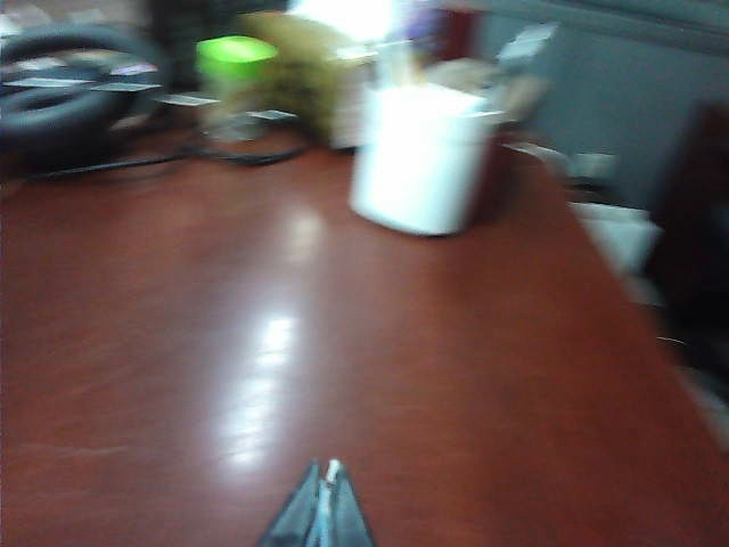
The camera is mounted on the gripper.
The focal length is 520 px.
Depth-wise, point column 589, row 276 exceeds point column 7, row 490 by 7.4 inches.
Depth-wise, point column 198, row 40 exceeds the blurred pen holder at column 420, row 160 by 6.2 inches.
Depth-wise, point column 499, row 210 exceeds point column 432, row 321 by 5.4 inches.
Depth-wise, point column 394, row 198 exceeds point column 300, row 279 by 2.3 inches.
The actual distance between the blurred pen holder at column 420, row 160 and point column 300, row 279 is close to 4.8 inches.
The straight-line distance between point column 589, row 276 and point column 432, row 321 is 5.7 inches.
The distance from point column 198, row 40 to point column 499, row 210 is 13.7 inches.
